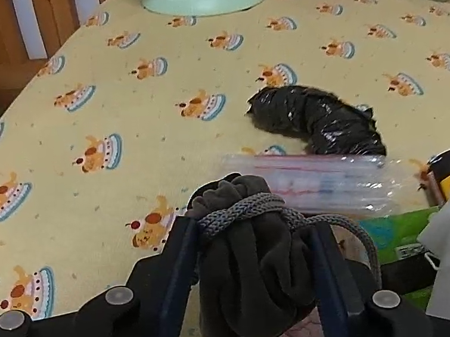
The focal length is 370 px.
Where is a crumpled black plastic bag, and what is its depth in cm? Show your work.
Pixel: (316, 119)
Endpoints: (249, 99), (384, 144)
Apparent span = sqrt((384 - 249)**2 + (144 - 99)**2) = 142 px
Real span ~ 9.5 cm
Depth = focal length * real span / apparent span = 370 * 9.5 / 142 = 24.8 cm
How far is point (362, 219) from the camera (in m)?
0.176
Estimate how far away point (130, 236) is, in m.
0.193
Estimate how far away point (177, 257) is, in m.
0.093
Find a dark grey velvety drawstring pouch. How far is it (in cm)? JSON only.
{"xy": [250, 283], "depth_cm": 10.3}
